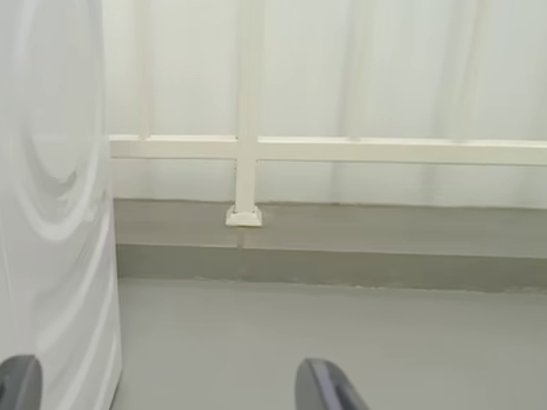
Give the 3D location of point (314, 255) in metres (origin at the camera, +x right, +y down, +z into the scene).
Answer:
(0.074, 0.097, 1.262)

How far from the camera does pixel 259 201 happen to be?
150.1cm

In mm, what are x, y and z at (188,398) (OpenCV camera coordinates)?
(-121, 280, 909)

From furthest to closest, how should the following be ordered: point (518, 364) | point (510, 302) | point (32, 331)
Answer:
1. point (510, 302)
2. point (518, 364)
3. point (32, 331)

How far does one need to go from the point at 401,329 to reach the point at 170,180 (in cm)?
59.5

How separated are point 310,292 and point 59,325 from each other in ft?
2.347

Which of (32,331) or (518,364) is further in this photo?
(518,364)

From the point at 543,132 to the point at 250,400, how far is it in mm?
818

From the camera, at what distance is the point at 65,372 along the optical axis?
0.612 metres

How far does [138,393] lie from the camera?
911mm

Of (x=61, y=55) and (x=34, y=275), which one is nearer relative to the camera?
(x=34, y=275)

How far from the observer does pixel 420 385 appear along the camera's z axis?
0.985m

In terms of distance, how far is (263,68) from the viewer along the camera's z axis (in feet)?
4.476

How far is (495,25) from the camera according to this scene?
1324mm

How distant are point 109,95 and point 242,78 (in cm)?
27.8

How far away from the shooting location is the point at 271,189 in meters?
1.500

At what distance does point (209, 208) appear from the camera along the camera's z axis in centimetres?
143.7
